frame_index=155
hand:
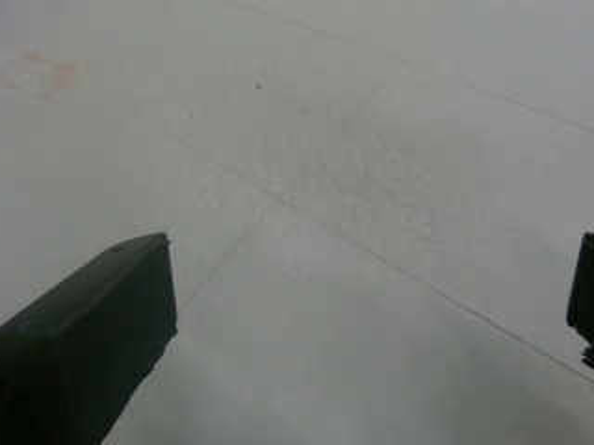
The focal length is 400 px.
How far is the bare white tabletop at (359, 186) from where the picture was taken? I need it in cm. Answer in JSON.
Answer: {"value_cm": 16.0}
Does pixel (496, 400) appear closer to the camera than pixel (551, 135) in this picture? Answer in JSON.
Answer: {"value": true}
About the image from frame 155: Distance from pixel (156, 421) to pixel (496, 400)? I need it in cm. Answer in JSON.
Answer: {"value_cm": 10.6}
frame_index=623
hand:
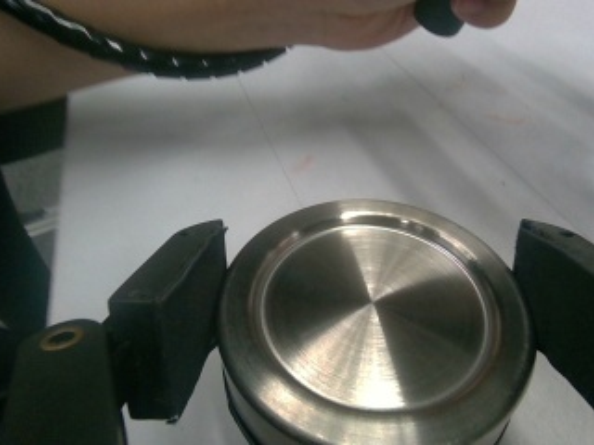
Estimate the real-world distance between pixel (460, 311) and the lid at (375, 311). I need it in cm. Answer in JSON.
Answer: {"value_cm": 1.8}
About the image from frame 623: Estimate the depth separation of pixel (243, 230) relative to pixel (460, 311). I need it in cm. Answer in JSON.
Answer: {"value_cm": 9.4}
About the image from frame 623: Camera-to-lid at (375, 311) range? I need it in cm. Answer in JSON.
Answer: {"value_cm": 8.2}
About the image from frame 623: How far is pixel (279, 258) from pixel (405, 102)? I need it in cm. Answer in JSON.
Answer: {"value_cm": 15.7}
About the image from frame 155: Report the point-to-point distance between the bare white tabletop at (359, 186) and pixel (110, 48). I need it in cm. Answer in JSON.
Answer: {"value_cm": 17.2}
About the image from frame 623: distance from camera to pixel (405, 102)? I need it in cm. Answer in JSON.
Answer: {"value_cm": 21.6}
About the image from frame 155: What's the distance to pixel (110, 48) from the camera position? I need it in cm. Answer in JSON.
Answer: {"value_cm": 23.6}
